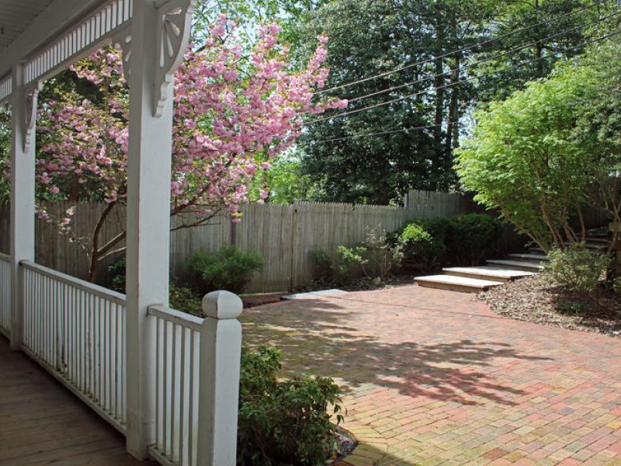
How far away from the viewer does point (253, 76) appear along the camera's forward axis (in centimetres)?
663

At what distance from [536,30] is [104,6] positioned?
1771 cm

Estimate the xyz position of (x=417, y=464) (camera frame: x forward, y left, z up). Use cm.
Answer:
(343, -65, -141)

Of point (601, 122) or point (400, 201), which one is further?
point (400, 201)

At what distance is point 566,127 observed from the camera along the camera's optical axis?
30.3ft

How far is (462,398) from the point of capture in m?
4.75

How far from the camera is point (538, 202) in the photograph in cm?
1004

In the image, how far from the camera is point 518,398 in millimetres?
4786

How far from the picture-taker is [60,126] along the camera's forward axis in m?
6.66

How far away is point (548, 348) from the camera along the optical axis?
6684 millimetres

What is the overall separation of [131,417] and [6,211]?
20.1 feet

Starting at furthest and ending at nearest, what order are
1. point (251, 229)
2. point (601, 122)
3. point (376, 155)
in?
1. point (376, 155)
2. point (251, 229)
3. point (601, 122)

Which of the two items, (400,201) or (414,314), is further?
(400,201)

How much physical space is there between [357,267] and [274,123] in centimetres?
664

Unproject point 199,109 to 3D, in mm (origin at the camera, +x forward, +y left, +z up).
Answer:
(6347, 1252, 1392)

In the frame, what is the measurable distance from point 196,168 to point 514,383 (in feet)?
13.8

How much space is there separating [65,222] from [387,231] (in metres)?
7.63

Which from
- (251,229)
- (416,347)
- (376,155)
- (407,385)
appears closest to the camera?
(407,385)

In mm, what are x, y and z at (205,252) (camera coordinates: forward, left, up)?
(9977, 1859, -350)

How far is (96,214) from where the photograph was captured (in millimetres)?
8848

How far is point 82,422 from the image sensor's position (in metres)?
3.92

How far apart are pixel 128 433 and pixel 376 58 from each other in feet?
54.9

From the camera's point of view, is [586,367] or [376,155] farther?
[376,155]
